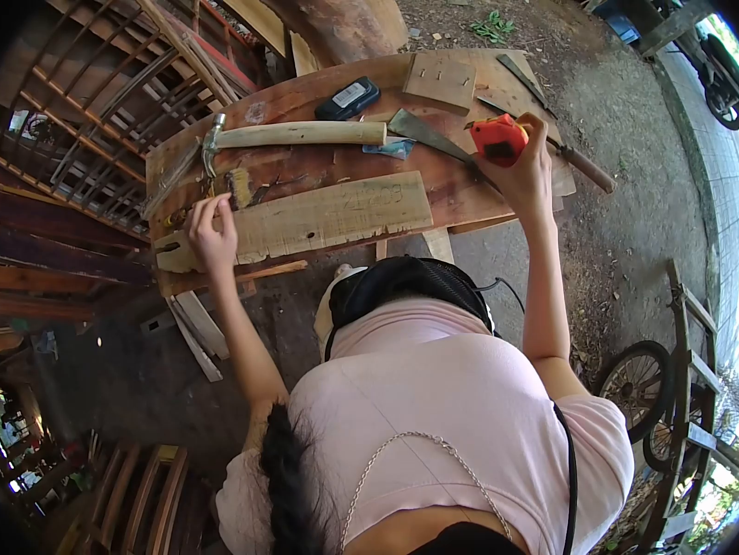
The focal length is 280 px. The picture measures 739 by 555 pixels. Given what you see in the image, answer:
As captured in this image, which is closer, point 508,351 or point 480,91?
point 508,351

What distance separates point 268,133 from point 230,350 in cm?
33.6

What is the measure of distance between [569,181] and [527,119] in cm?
22.1

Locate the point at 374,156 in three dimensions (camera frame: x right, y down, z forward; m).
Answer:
(0.006, -0.183, 0.401)

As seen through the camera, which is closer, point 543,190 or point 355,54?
point 543,190

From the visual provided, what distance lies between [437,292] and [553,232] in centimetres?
19.5

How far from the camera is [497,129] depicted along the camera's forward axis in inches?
10.41

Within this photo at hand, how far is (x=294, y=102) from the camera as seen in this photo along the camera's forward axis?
0.402 metres

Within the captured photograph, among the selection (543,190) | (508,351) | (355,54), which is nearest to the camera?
(508,351)

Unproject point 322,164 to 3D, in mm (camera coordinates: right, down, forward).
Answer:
(-74, -174, 408)

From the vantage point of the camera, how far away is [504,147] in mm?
276

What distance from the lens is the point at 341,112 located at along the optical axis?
383mm

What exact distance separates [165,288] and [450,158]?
1.877 feet

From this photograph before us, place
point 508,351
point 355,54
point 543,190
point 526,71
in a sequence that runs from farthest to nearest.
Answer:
point 355,54, point 526,71, point 543,190, point 508,351

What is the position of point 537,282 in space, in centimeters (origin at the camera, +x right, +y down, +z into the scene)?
(20.5, 0.6, 30.2)

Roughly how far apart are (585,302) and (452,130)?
139.2cm

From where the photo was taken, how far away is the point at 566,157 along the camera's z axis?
0.372 metres

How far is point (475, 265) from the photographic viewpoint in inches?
50.24

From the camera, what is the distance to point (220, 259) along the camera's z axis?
35.5 centimetres

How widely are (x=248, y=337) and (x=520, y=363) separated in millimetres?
344

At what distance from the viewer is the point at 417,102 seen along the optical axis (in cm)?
39.1

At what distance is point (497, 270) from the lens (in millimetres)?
1293

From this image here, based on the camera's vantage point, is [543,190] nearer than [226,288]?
Yes
